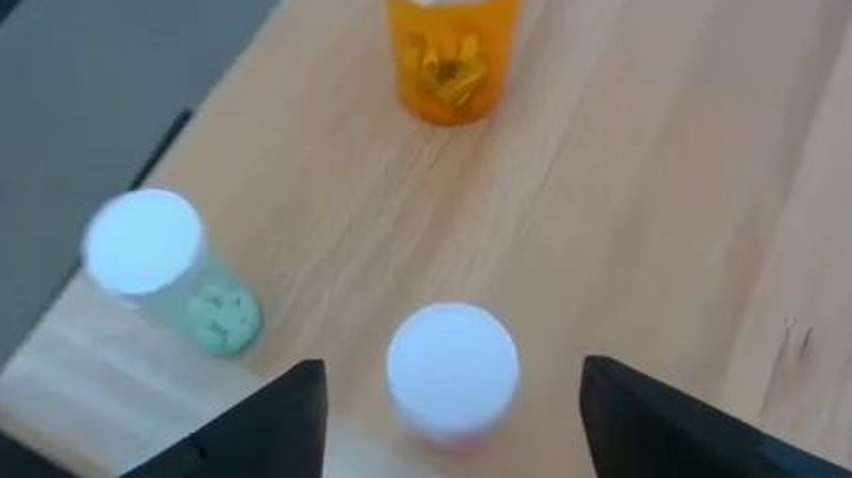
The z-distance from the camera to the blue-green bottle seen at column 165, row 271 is 13.7 centimeters.
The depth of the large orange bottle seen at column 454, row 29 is 17.0 centimeters.
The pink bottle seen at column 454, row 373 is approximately 2.6 centimeters in width.
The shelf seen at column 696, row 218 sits 19.3 centimeters from the camera.
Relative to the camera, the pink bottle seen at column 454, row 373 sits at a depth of 11.9 centimeters.
